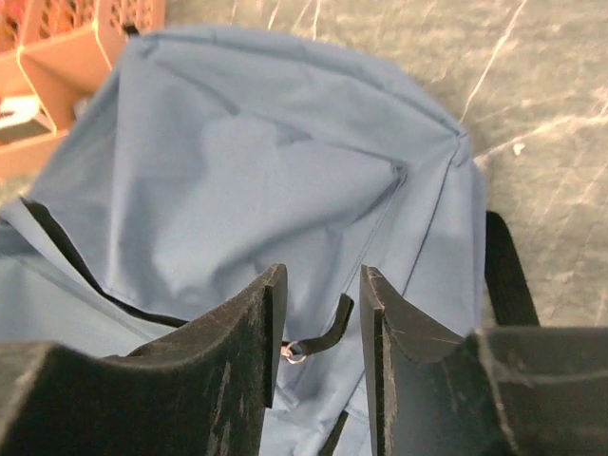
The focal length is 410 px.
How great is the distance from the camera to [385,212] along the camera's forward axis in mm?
260

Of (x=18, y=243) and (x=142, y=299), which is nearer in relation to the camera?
(x=142, y=299)

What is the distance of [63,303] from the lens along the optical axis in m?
0.281

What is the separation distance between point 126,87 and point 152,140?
2.16 inches

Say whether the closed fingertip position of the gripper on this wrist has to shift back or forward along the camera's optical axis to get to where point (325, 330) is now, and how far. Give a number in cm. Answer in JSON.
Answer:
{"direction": "forward", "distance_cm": 10.1}

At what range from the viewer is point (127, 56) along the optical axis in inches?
13.07

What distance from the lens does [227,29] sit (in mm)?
314

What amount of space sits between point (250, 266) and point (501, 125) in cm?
22.7

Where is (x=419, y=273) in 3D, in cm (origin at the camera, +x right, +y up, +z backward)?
(7.1, -2.8, -24.8)

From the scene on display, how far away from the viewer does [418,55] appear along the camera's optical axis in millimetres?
365

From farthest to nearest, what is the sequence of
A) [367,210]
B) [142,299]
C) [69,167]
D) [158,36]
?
1. [158,36]
2. [69,167]
3. [367,210]
4. [142,299]

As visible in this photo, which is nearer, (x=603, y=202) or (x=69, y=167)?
(x=603, y=202)

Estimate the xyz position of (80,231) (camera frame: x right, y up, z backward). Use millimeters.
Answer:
(-136, -2, -263)

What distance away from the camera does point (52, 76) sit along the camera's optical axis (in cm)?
41.9

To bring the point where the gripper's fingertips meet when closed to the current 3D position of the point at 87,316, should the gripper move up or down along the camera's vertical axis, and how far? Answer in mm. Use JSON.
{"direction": "down", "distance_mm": 40}

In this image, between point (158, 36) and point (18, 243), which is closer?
point (18, 243)

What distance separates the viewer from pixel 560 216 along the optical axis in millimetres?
281

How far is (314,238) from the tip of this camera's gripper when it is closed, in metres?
0.115

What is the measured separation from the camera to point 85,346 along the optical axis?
0.908 ft

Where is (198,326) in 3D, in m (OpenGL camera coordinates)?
(-0.023, -0.021, -0.092)

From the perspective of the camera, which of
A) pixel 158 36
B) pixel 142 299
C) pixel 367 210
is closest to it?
pixel 142 299

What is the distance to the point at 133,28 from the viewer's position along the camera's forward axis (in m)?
0.423

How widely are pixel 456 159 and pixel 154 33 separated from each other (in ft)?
0.885

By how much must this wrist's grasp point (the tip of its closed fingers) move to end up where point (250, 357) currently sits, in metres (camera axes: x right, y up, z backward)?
(-0.019, -0.010, 0.059)

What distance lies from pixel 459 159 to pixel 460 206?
2.9cm

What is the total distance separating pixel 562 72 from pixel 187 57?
29.9cm

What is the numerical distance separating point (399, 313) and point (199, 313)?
172 millimetres
